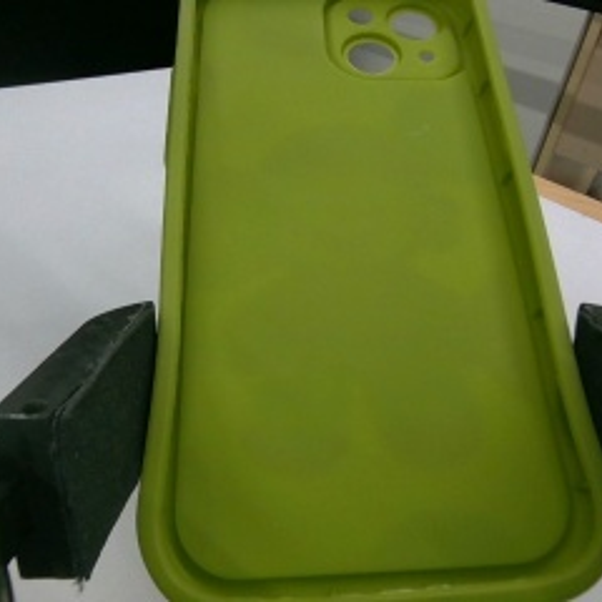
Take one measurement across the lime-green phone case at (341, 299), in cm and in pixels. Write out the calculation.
True size ≈ 6.9 cm
Endpoints: (161, 299), (558, 299)
Size in the image = 558 - 161 = 397 px
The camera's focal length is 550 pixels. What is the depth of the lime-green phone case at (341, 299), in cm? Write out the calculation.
Depth = focal length * true size / size in the image = 550 * 6.9 / 397 = 9.6 cm
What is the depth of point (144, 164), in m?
0.363
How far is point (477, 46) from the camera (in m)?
0.131
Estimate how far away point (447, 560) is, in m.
0.083
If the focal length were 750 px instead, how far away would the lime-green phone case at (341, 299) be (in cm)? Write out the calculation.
Depth = focal length * true size / size in the image = 750 * 6.9 / 397 = 13.0 cm
